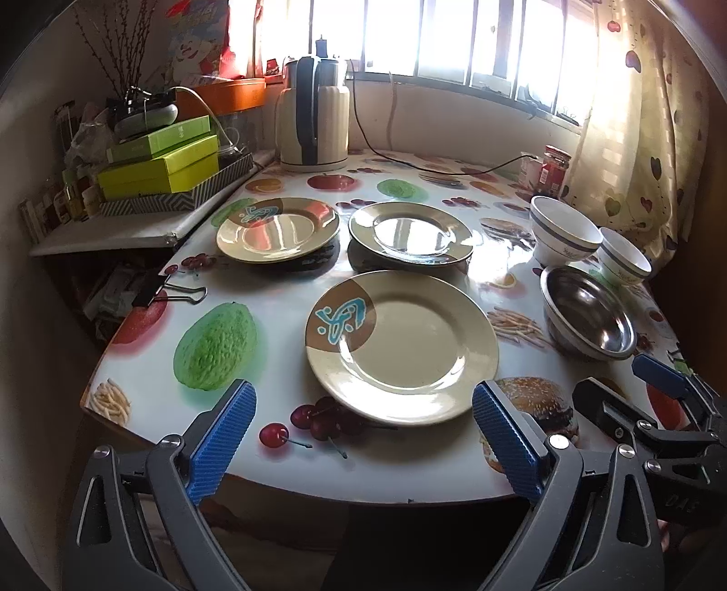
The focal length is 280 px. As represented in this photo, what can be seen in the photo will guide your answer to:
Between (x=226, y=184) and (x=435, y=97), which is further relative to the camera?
(x=435, y=97)

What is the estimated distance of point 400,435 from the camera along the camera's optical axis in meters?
0.16

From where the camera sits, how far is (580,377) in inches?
7.46

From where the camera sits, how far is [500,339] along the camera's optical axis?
221 mm

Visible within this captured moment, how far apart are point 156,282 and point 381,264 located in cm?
25.5

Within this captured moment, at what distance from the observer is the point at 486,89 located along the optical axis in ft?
1.77

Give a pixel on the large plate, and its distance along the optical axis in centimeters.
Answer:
(402, 345), 21.1 centimeters

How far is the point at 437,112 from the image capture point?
1.930 feet

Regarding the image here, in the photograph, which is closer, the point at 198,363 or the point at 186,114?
the point at 198,363

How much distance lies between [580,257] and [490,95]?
0.58m

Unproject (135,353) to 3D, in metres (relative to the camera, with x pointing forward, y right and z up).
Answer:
(0.186, -0.202, -0.044)

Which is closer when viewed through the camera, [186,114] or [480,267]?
[480,267]

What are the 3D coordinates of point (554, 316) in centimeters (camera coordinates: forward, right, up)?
(19.9, 16.5, -1.0)

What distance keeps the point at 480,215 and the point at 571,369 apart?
28.6 cm

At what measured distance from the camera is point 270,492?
0.13 m

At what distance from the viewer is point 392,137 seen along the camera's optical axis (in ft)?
2.14

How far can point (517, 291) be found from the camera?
27.0 cm

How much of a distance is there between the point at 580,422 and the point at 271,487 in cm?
23.2
